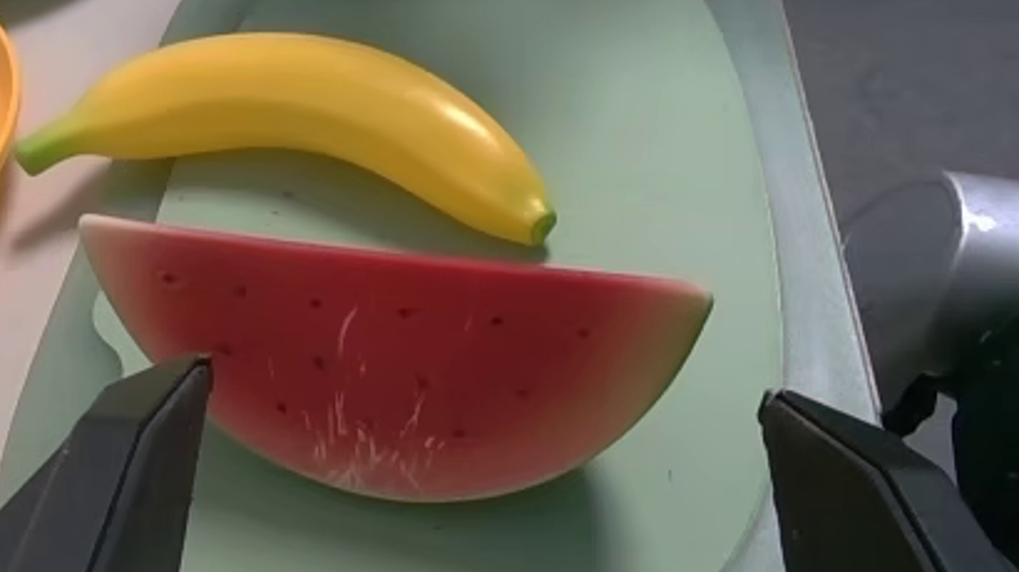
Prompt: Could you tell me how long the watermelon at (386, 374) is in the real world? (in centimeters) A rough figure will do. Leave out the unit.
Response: 11

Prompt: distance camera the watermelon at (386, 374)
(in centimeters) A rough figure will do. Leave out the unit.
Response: 20

